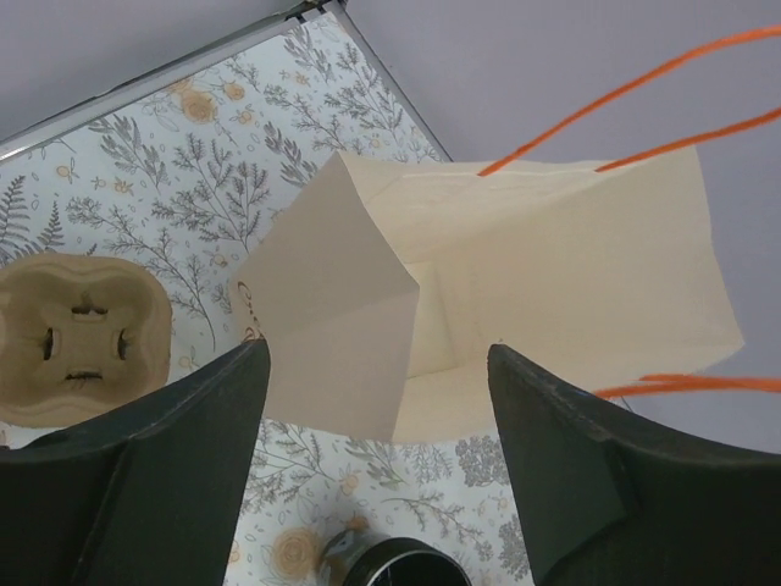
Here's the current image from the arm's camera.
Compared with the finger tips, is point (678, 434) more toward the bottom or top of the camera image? Bottom.
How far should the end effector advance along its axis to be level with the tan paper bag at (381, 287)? 1.3 in.
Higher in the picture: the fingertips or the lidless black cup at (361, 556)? The fingertips.
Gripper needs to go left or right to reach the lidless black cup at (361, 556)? Left.
